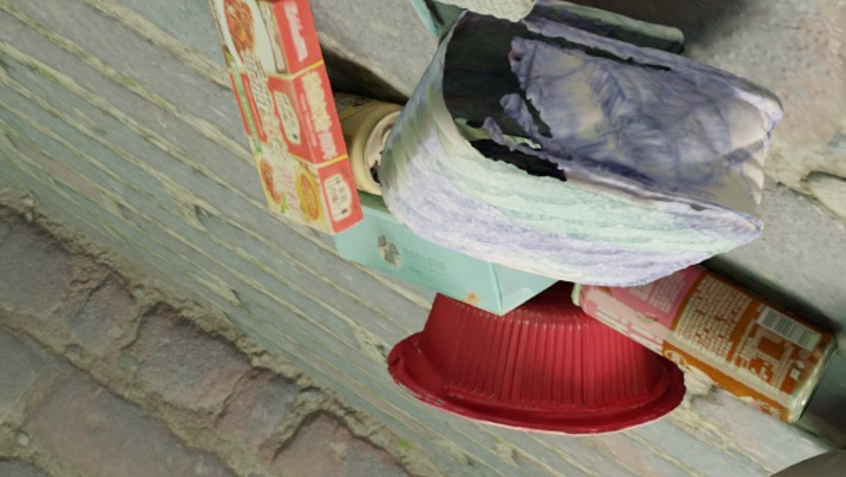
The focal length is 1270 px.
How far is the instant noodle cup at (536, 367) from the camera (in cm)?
82.3
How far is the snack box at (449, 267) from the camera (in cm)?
81.1
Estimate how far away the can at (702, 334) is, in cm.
73.5
